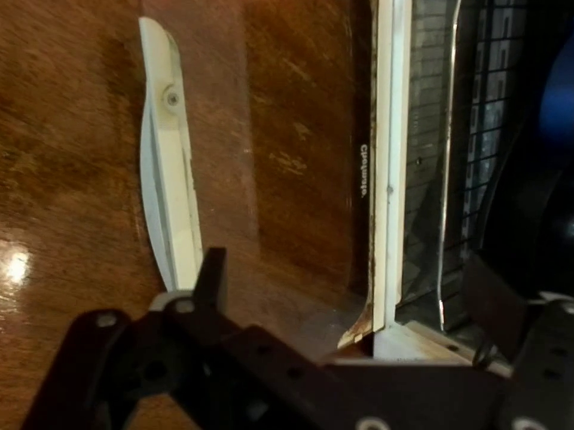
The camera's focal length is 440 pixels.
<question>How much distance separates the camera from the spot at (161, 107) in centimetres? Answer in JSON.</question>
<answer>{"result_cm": 22.7}</answer>
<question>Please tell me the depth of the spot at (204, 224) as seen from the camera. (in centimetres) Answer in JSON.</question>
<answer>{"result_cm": 27.9}</answer>
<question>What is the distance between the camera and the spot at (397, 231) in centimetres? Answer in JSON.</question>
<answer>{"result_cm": 34.4}</answer>
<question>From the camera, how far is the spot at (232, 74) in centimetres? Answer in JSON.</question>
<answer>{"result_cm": 26.8}</answer>
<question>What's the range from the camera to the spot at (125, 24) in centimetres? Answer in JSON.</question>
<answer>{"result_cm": 22.9}</answer>
